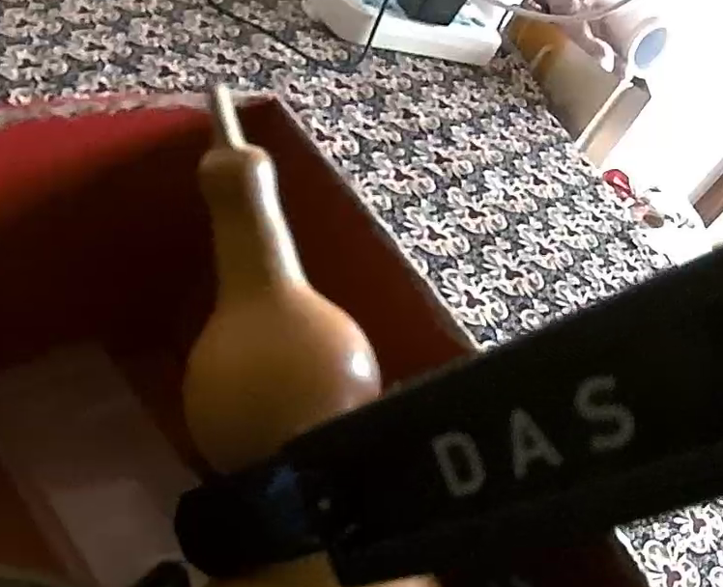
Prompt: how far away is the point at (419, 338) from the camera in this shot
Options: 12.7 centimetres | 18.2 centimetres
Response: 18.2 centimetres

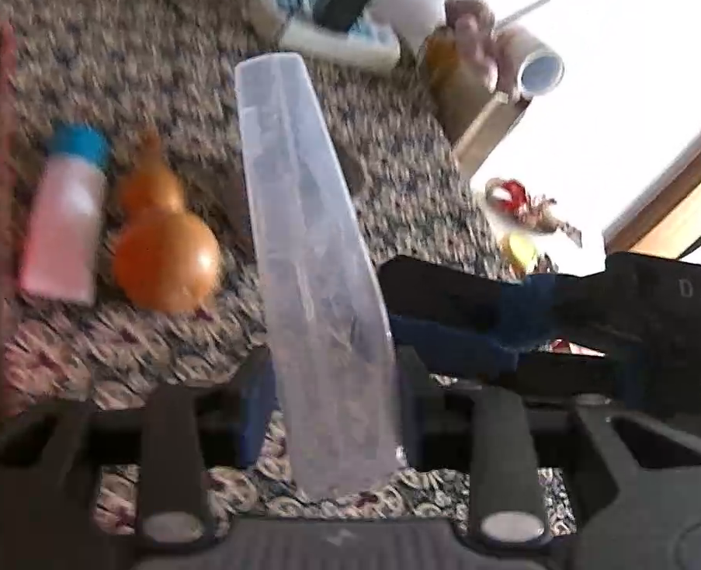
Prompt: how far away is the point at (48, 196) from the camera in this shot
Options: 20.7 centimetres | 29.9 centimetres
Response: 29.9 centimetres

